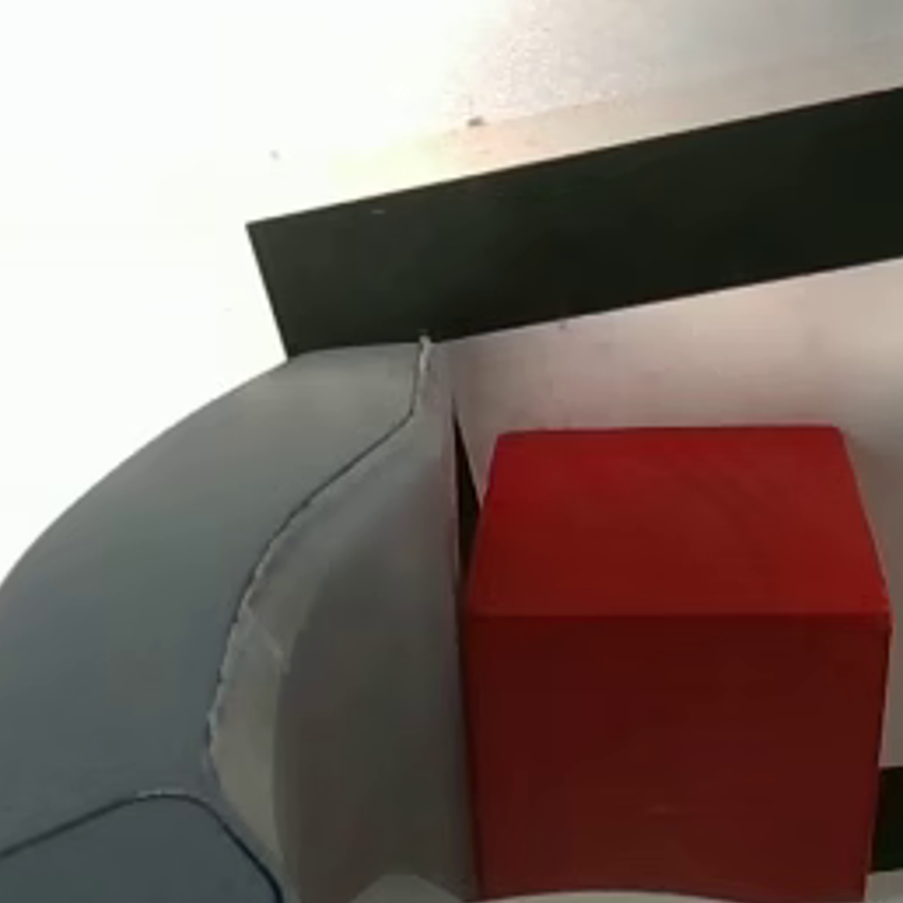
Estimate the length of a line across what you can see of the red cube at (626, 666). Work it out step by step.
Actual size ≈ 3.9 cm
Opposite edges: (467, 666), (887, 666)
Size in pixels = 887 - 467 = 420 px
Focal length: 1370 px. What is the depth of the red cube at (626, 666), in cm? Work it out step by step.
Depth = focal length × actual size / size in pixels = 1370 × 3.9 / 420 = 12.7 cm
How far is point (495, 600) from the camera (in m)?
0.13
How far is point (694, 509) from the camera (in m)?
0.14
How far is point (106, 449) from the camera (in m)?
0.17
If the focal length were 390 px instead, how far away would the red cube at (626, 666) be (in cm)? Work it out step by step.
Depth = focal length × actual size / size in pixels = 390 × 3.9 / 420 = 3.6 cm
